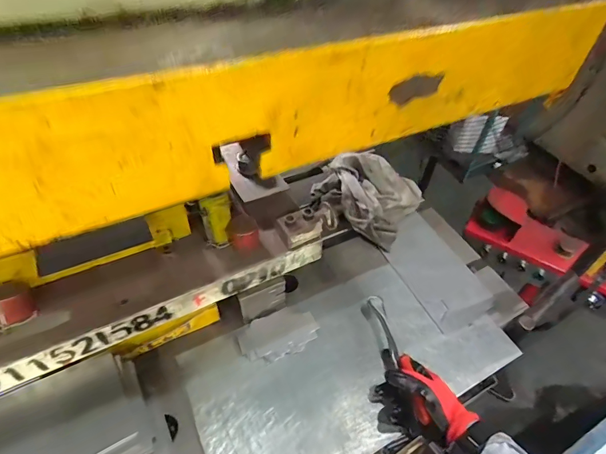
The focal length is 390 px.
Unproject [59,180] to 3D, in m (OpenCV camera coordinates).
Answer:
(-0.130, -0.025, 0.225)

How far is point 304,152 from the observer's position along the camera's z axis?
292 millimetres

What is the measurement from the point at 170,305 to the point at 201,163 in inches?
13.60

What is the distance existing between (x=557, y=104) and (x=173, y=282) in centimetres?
225.5

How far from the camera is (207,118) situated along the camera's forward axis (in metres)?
0.238

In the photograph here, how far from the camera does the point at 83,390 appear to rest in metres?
0.564

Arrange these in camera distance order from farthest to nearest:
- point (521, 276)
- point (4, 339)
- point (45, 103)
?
point (521, 276), point (4, 339), point (45, 103)

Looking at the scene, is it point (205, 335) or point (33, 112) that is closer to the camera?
point (33, 112)

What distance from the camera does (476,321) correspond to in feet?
2.185

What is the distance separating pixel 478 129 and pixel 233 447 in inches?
84.63

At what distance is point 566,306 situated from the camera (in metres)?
1.170

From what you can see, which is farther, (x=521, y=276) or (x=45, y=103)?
(x=521, y=276)

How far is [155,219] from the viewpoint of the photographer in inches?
22.99

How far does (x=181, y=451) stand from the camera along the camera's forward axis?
537 millimetres

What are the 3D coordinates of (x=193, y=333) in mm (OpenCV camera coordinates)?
(-170, 168, 638)

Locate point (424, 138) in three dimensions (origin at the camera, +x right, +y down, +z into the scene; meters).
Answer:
(0.566, -0.409, 1.766)

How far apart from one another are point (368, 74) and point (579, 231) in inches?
95.97

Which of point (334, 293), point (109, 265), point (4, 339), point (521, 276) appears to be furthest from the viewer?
point (521, 276)

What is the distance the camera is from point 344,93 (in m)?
0.273

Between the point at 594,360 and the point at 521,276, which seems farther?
the point at 594,360

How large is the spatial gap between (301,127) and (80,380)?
50.0 cm

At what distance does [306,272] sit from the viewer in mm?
736

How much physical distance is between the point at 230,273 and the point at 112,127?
0.376m
